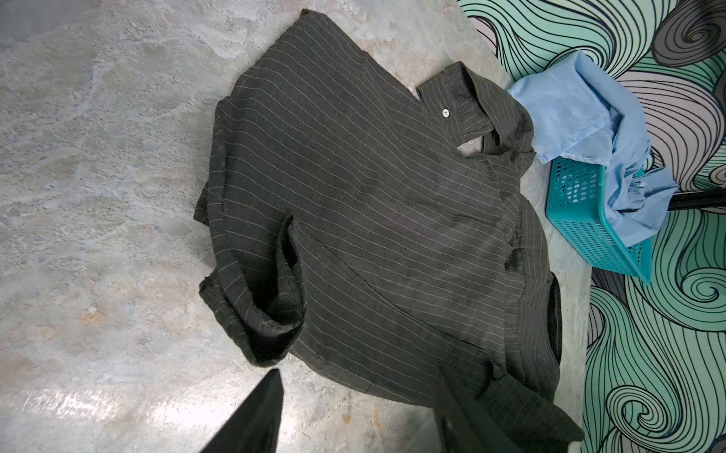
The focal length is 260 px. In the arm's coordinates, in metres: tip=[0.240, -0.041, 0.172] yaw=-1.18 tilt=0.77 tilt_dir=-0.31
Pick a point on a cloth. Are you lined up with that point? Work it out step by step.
Cloth: pixel (379, 242)
Going straight down, the gripper lands at: (285, 327)
Gap right in the picture ≈ 0.133 m
Gap up in the picture ≈ 0.059 m
Picture right, in the arm's axes = (cos(yaw), sin(yaw)) = (cos(-1.18), sin(-1.18)) = (0.381, -0.925)
Picture up, in the arm's axes = (-sin(yaw), cos(yaw)) = (0.925, 0.381)
Move = gap right * picture right + gap up * picture up = 0.133 * (0.381, -0.925) + 0.059 * (0.925, 0.381) = (0.105, -0.101) m
New position = tip + move = (0.240, -0.041) + (0.105, -0.101) = (0.345, -0.142) m
Length of the move = sqrt(0.105^2 + (-0.101)^2) = 0.146 m
Lined up (within 0.02 m)? 0.146 >= 0.02, so no
